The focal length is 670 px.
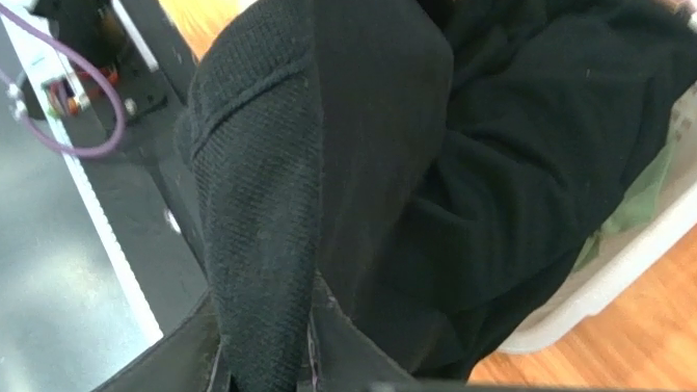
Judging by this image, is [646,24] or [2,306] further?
[2,306]

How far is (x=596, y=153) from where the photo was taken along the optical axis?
42.4 centimetres

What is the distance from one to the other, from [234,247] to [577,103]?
0.38 m

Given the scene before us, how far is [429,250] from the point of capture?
38.8 centimetres

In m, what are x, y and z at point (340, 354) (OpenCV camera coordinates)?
(-0.001, 0.021, 0.091)

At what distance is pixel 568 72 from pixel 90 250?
16.71 inches

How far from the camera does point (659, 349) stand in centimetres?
51.0

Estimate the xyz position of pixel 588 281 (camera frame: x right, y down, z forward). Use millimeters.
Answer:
(144, 52, 427)

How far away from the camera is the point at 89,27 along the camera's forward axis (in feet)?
1.97

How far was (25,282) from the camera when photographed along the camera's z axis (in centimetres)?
58.8

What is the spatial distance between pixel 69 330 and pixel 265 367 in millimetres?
537

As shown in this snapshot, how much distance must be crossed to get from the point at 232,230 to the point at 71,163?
0.60 m

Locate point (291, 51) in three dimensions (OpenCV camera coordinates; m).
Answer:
(-0.008, -0.019, 0.089)

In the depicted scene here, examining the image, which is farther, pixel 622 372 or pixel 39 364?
pixel 39 364

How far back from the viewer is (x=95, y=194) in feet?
2.02

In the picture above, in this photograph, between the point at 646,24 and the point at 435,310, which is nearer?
the point at 435,310

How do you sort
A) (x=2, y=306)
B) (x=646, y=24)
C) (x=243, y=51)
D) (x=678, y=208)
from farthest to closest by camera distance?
(x=2, y=306) → (x=646, y=24) → (x=678, y=208) → (x=243, y=51)

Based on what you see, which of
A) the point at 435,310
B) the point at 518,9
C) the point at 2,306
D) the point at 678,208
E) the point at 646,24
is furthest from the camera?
the point at 2,306

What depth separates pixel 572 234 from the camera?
406 millimetres

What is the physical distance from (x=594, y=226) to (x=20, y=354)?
471 millimetres

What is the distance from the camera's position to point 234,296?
92mm

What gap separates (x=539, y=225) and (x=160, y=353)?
340 mm

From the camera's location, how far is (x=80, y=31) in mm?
598
